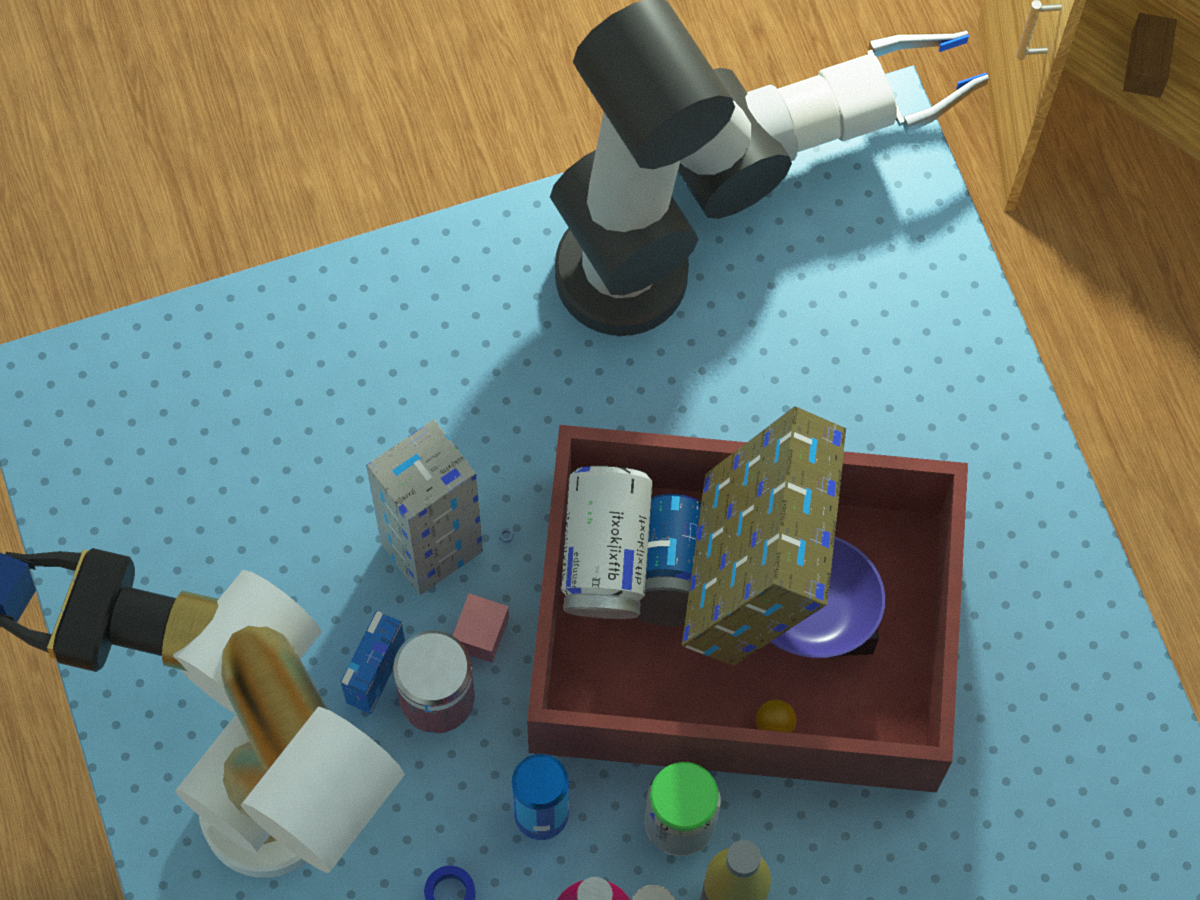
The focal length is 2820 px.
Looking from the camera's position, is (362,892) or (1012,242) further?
(1012,242)

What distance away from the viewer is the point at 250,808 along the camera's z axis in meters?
2.356

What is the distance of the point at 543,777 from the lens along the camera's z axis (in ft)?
8.566

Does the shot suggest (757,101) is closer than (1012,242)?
Yes

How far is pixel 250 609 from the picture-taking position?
8.461 ft

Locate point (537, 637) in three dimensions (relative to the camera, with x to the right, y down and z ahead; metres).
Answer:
(-0.059, 0.178, 2.674)

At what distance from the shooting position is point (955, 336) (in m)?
2.919

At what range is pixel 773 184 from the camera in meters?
2.918

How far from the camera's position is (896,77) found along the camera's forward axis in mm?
3026

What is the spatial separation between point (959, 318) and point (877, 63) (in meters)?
0.277

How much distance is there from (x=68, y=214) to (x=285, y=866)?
4.168 feet

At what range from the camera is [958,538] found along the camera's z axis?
2.713 metres

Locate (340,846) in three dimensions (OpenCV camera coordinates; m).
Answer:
(-0.217, 0.331, 2.353)

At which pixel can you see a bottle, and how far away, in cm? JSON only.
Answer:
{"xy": [737, 874], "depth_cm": 249.2}

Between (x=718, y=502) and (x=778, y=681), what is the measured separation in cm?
20.4

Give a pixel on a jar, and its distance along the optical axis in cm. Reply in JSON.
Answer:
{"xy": [606, 542], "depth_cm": 265.5}

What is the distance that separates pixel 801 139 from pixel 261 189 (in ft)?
3.358

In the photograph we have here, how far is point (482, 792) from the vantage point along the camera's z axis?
2.742m

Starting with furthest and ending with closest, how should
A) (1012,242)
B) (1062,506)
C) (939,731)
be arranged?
(1012,242) → (1062,506) → (939,731)
